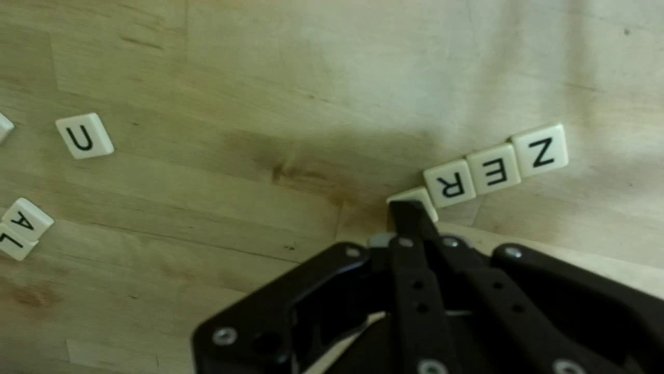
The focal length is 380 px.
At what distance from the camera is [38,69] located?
160 mm

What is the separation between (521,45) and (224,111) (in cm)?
11.9

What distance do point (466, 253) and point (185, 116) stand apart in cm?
12.6

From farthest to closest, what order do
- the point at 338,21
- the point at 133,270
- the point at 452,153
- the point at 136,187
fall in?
the point at 133,270, the point at 136,187, the point at 452,153, the point at 338,21

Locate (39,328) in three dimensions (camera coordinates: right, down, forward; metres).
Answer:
(-0.185, 0.088, 0.239)

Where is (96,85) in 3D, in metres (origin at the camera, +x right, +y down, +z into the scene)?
(-0.101, -0.044, 0.161)

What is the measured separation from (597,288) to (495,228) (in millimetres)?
75

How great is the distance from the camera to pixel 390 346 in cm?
8.3

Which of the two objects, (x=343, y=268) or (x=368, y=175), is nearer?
(x=343, y=268)

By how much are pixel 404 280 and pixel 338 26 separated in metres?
0.096

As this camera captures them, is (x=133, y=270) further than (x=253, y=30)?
Yes

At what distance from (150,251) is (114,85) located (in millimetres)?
87

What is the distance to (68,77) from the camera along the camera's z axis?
160 mm

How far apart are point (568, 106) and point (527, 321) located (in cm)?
10.2

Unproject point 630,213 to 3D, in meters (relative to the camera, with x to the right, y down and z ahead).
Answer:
(0.129, 0.011, 0.167)

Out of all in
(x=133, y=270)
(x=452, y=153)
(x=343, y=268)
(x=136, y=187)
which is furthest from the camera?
(x=133, y=270)

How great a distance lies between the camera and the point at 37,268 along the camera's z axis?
214mm

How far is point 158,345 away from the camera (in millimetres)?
237

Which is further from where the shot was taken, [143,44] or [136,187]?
[136,187]

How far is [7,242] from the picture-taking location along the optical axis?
0.202 metres

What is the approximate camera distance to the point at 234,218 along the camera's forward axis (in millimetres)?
187

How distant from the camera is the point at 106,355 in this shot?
0.246m

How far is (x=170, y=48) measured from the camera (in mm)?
151
